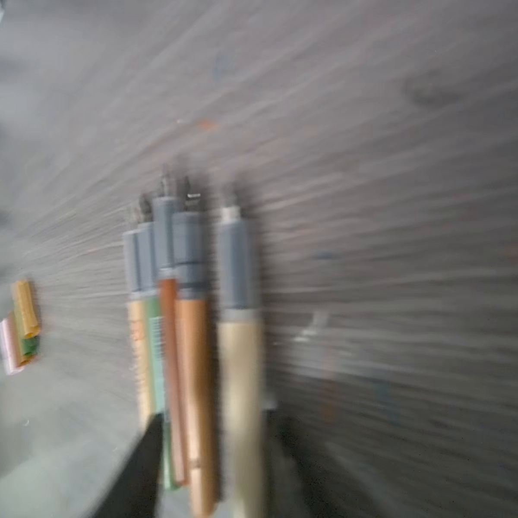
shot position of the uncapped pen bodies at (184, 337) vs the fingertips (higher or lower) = higher
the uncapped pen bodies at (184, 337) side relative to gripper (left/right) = left
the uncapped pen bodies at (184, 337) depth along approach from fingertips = 0.9 inches
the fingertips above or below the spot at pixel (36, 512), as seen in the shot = above
